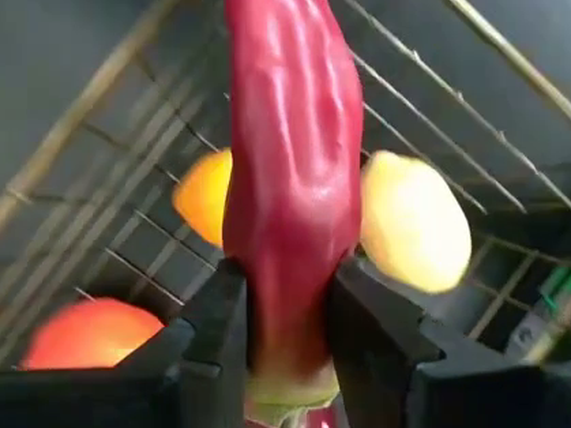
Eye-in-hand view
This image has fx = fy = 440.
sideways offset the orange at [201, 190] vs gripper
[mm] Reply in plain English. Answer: The left-right offset of the orange at [201, 190] with respect to the end effector is 38 mm left.
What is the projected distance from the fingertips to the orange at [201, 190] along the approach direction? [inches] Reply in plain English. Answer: The forward offset of the orange at [201, 190] from the gripper's fingertips along the gripper's pointing direction is 4.7 in.
